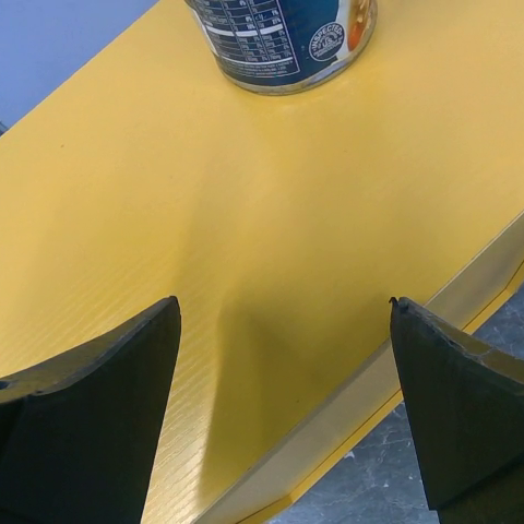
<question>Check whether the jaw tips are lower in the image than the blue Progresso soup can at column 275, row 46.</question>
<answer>Yep.</answer>
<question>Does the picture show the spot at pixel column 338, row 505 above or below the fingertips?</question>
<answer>The spot at pixel column 338, row 505 appears below the fingertips in the picture.</answer>
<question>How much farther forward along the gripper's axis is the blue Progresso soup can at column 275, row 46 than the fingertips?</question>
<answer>9.8 centimeters in the pointing direction.</answer>
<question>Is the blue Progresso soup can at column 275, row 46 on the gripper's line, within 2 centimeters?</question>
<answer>nope</answer>
